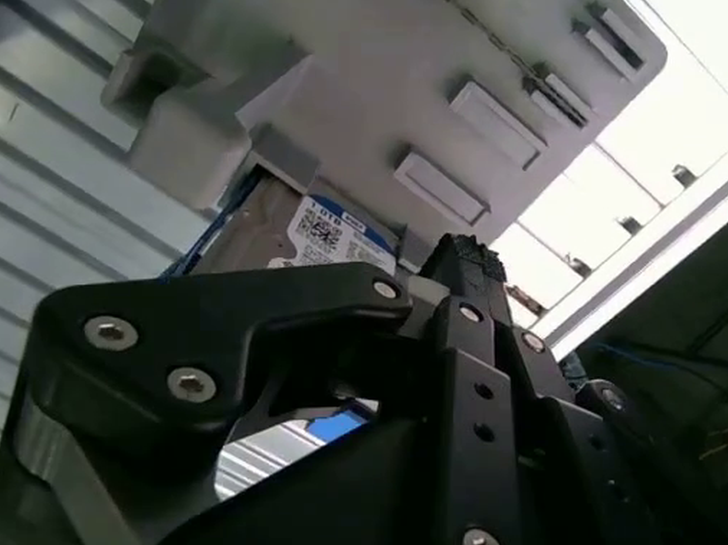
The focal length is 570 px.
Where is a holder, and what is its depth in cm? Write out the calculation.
Position in the image: (387, 78)
Opposite edges: (102, 102), (629, 102)
Size in the image = 629 - 102 = 527 px
Real size ≈ 26.1 cm
Depth = focal length × real size / size in the image = 570 × 26.1 / 527 = 28.2 cm
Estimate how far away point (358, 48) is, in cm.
28.7
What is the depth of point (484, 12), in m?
0.276
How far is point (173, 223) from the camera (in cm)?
35.0
